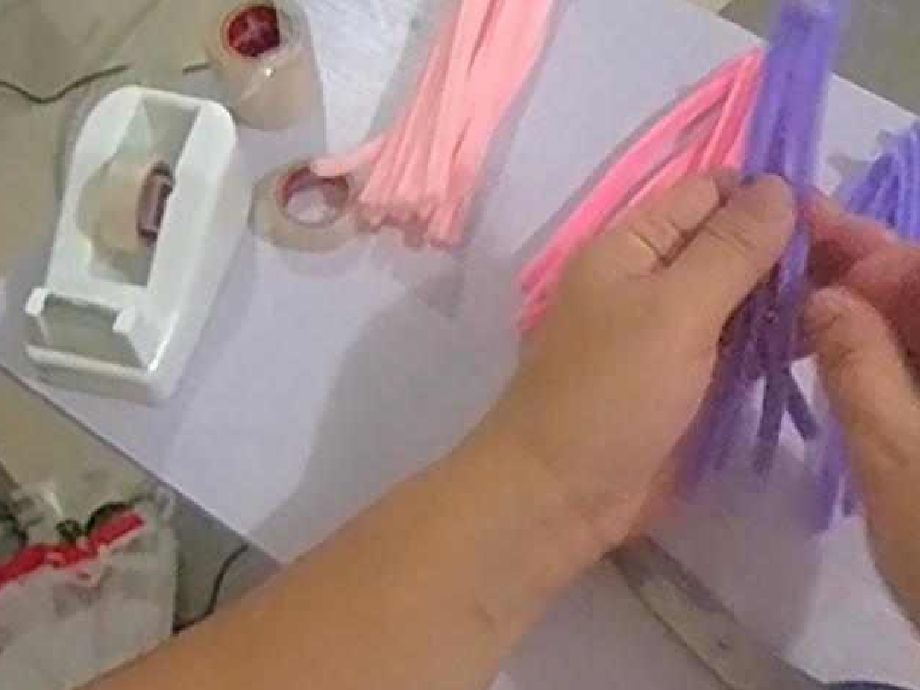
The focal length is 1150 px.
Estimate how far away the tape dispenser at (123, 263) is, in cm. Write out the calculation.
Edge pixels: (185, 95), (99, 388)
Real size ≈ 10.6 cm
Size in the image = √((185 − 99)² + (388 − 95)²) = 305 px
Distance from the camera = focal length × real size / size in the image = 1150 × 10.6 / 305 = 40.0 cm
